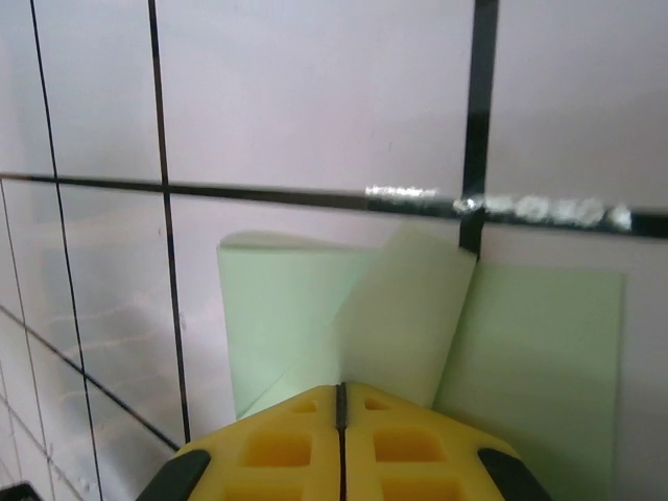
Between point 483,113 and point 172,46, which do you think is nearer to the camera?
point 483,113

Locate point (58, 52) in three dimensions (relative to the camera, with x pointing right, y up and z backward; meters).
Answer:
(-0.112, 0.083, -0.167)

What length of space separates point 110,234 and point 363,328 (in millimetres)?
124

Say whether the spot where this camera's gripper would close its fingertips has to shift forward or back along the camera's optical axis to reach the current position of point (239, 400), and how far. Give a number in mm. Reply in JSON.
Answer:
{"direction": "forward", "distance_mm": 32}

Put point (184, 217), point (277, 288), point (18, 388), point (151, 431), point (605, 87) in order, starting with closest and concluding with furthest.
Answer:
point (605, 87) < point (277, 288) < point (184, 217) < point (151, 431) < point (18, 388)

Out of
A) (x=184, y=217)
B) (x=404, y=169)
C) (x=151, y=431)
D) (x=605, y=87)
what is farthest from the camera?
(x=151, y=431)

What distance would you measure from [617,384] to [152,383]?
155mm

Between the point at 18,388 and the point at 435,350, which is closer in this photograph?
the point at 435,350

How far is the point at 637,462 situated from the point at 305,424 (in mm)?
51

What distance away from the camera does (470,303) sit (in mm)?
73

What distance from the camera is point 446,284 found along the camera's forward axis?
75 mm

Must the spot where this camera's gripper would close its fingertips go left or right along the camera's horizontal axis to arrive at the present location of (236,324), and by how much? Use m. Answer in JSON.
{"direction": "left", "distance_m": 0.030}

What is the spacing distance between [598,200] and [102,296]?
0.19 metres

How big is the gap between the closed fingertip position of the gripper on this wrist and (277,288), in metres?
0.03

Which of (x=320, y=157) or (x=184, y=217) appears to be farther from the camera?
(x=184, y=217)

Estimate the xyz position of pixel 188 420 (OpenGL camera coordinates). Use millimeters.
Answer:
(-53, -60, -148)

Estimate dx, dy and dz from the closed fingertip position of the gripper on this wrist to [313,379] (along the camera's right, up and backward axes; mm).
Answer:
(-7, 4, -9)

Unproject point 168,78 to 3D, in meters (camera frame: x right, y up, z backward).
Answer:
(-0.049, 0.052, -0.120)

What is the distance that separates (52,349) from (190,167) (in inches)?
7.65

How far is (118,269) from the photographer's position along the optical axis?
0.540 feet

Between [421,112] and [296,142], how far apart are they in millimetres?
31

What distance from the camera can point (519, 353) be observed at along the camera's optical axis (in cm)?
6.9

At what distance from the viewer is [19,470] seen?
0.37 meters

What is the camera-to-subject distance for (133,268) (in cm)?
15.6

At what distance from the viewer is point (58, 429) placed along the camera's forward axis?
0.870 ft

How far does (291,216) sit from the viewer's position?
9.7 cm

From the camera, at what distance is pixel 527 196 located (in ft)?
0.21
